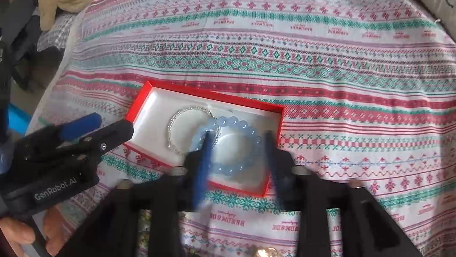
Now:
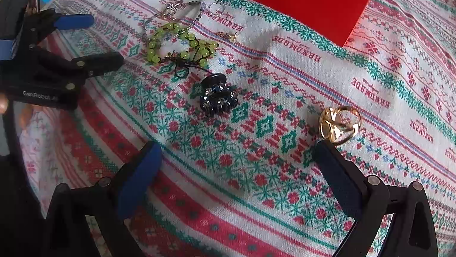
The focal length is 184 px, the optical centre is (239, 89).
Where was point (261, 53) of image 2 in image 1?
[206, 227]
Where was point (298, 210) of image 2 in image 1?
out of view
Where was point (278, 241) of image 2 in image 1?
out of view
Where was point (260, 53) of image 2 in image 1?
[205, 227]
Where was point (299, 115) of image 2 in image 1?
out of view
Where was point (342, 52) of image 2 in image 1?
[263, 202]
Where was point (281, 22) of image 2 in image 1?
[210, 198]
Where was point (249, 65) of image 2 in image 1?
[203, 235]
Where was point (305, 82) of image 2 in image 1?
[239, 237]
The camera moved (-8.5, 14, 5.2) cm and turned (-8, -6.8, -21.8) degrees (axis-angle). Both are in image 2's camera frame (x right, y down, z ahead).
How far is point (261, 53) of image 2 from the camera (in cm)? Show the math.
In image 1: (206, 227)
Lens distortion: too large to triangulate
Depth ≈ 13.9 cm
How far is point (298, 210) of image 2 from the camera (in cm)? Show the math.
In image 1: out of view, so can't triangulate
Depth ≈ 8.0 cm
